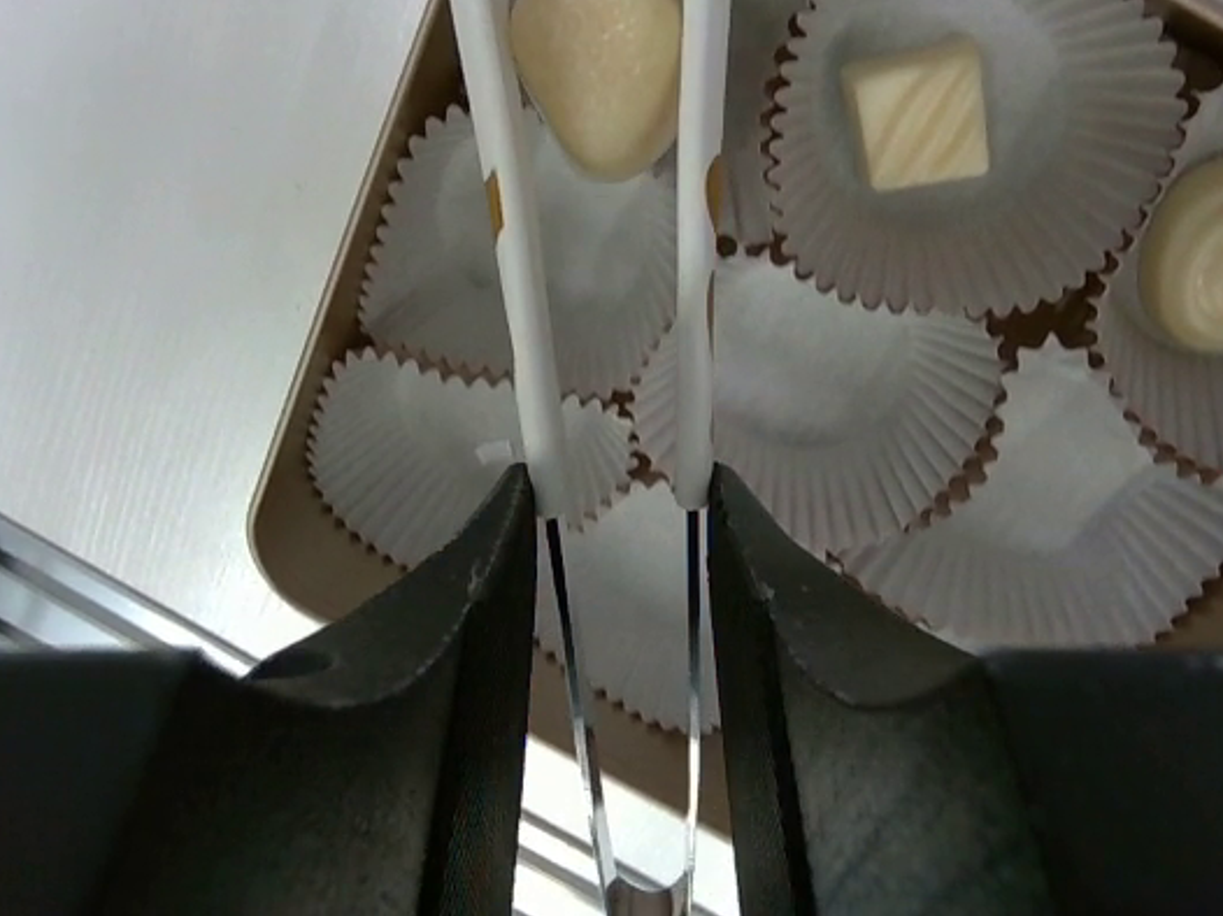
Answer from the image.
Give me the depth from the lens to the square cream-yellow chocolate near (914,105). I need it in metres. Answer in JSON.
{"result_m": 0.174}

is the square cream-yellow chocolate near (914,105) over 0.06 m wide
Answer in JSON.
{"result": false}

